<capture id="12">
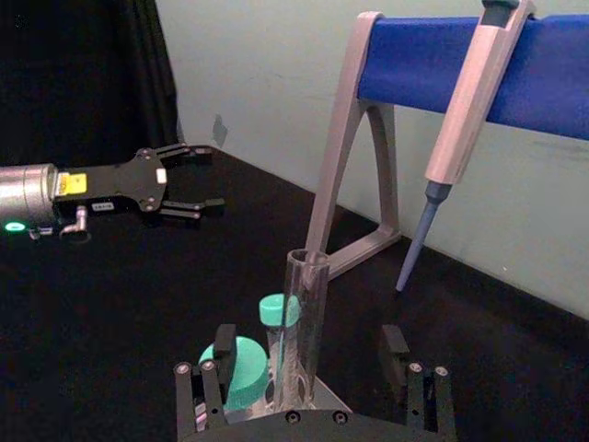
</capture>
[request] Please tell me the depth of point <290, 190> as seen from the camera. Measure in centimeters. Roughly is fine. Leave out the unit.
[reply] 64
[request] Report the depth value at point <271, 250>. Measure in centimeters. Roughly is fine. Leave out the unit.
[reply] 48
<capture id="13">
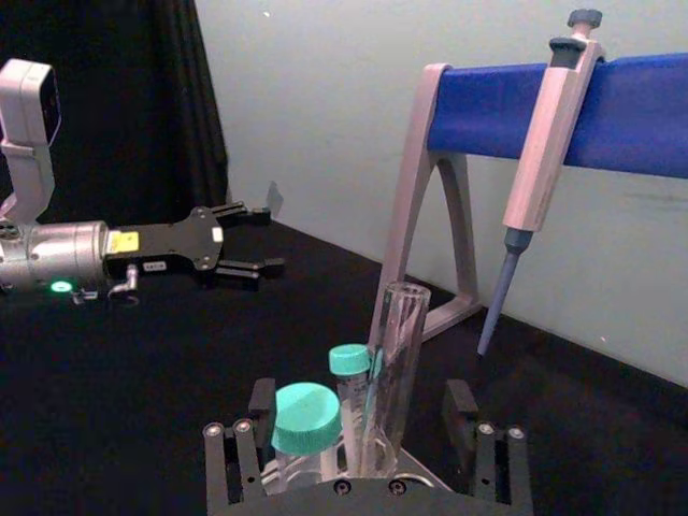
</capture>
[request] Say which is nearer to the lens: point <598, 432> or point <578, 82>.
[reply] point <578, 82>
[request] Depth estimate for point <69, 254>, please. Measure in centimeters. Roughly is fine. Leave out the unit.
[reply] 34
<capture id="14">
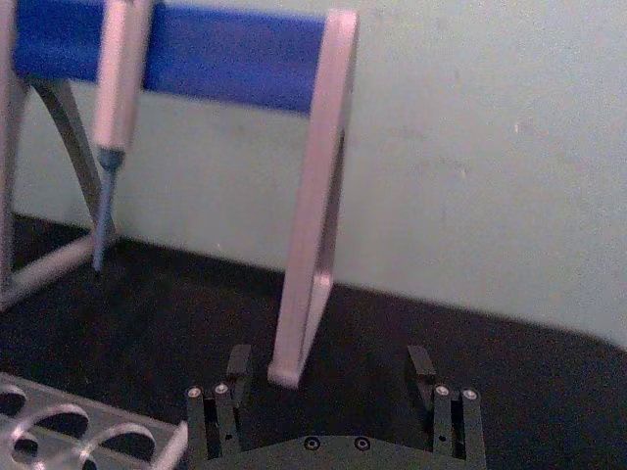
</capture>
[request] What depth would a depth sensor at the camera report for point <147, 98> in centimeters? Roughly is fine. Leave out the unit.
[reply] 43
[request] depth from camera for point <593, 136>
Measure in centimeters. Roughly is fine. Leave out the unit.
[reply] 36
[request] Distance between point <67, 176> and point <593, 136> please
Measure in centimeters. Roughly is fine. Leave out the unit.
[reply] 60
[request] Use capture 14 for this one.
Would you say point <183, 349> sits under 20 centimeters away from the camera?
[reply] no
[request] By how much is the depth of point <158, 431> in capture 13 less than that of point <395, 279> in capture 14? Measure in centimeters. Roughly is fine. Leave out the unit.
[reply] 11
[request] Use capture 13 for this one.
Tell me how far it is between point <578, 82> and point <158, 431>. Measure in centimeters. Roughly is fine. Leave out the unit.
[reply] 39
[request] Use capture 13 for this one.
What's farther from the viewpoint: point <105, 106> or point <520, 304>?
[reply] point <105, 106>
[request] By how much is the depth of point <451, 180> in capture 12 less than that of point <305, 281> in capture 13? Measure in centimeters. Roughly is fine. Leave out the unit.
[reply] 35
